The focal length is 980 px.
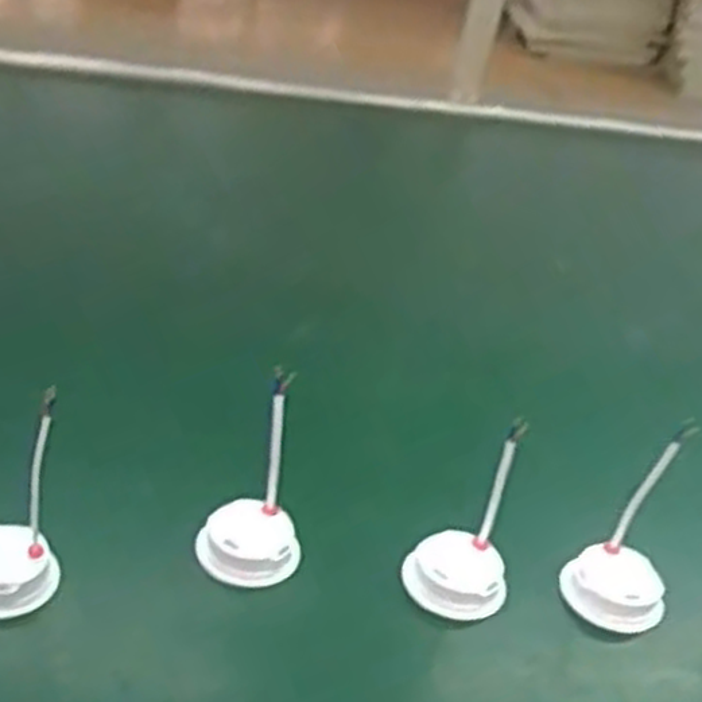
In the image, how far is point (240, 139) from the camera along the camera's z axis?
1551mm

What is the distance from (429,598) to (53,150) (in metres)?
1.105

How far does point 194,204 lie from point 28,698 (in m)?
0.812

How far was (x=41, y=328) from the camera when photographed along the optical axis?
1636 millimetres

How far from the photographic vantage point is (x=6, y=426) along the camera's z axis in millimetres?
1681

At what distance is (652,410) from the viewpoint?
908 mm

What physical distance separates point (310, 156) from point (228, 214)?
15.4 cm

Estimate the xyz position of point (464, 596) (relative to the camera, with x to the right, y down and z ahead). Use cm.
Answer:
(7.7, 16.9, 66.7)

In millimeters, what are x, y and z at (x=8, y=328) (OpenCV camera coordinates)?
(-571, -37, 1617)

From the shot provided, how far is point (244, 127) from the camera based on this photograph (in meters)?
1.557

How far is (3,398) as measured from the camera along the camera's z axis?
65.57 inches

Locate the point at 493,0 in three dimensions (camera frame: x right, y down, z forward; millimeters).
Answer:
(198, -491, 1516)

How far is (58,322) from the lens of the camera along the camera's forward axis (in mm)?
1656

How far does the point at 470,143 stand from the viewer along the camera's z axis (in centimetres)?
155.1

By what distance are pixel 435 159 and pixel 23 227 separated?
65.1 cm

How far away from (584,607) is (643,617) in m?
0.041

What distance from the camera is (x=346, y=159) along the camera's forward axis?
5.068ft
